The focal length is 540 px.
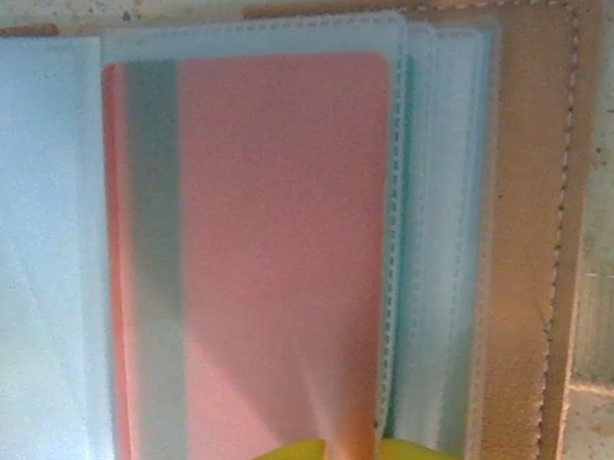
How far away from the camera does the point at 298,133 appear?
9.5 centimetres

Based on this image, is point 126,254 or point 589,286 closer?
point 589,286

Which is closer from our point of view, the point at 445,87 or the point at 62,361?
the point at 445,87

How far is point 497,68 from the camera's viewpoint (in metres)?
0.09

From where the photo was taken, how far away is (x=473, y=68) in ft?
0.29

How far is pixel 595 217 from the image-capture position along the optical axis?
84 mm

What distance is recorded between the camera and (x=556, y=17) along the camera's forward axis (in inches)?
3.32

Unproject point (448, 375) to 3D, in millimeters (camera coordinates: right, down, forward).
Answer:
(25, 25, 92)

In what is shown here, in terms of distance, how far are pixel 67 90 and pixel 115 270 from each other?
1.45 inches

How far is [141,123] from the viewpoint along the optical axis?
105 millimetres

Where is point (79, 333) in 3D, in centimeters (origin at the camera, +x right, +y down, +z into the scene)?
(-4.8, 2.2, 11.6)

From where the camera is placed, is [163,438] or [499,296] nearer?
[499,296]

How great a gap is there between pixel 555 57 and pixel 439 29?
0.74 inches

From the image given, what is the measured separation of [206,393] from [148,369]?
0.044ft

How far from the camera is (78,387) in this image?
4.63 inches

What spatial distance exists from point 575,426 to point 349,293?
44 mm

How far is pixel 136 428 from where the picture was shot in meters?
0.11
